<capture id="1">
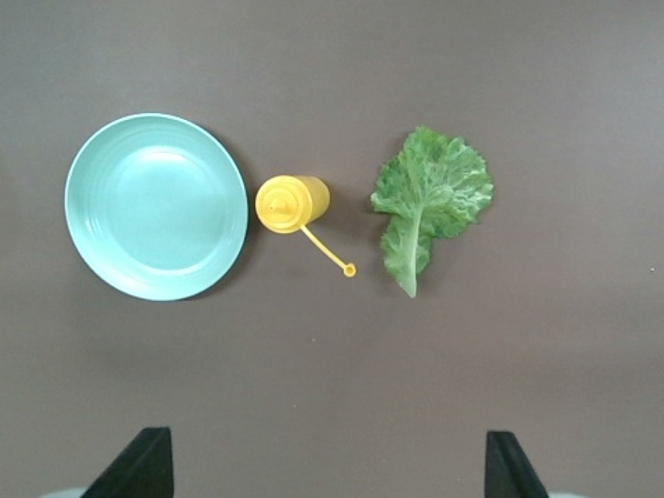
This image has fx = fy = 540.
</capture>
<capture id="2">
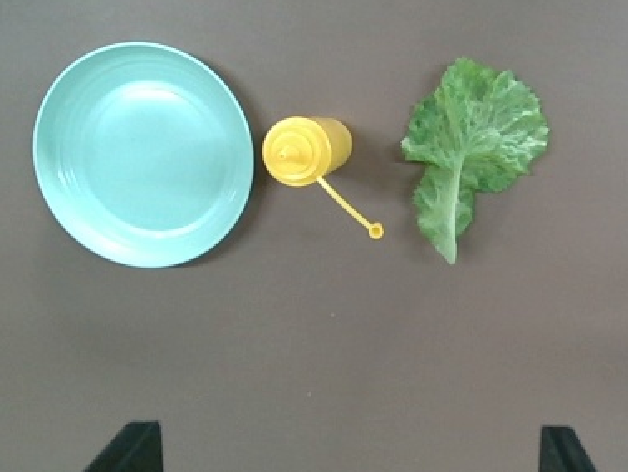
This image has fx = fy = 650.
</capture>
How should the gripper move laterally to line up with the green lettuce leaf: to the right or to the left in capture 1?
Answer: right
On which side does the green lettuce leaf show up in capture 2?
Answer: right
